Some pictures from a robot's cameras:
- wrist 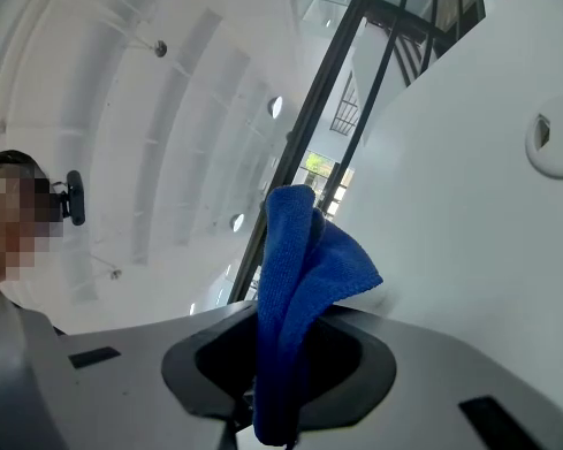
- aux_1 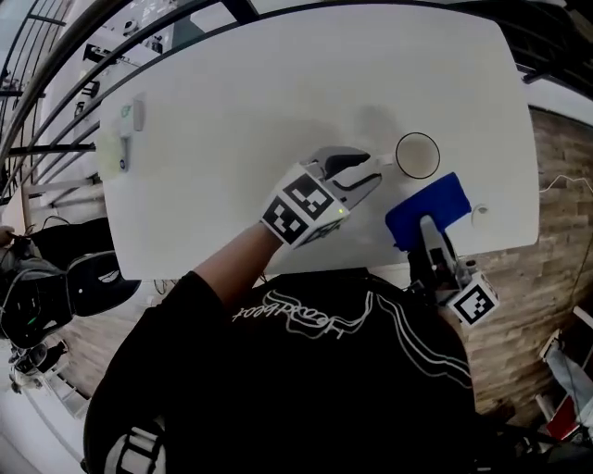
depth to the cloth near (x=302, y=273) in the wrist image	9.6 centimeters
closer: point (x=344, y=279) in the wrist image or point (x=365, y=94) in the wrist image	Point (x=344, y=279) in the wrist image
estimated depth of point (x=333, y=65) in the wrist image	54.2 centimeters
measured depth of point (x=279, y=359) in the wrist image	8.7 centimeters
